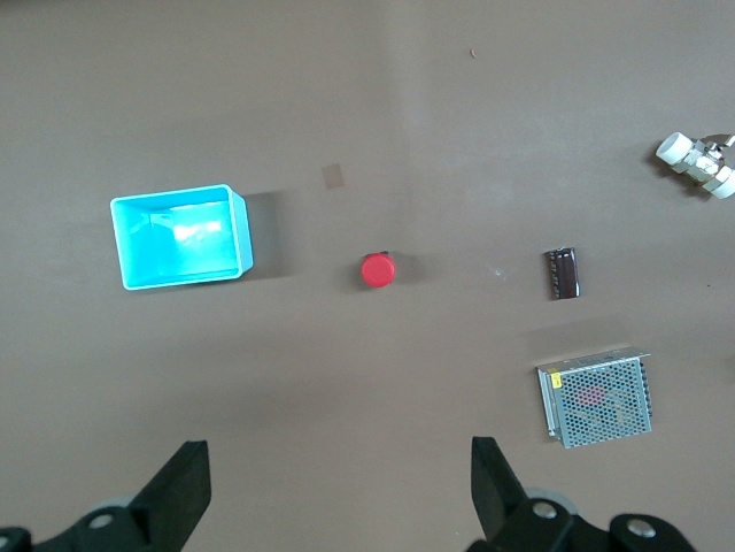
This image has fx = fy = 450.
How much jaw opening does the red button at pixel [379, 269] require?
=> 3.8 centimetres
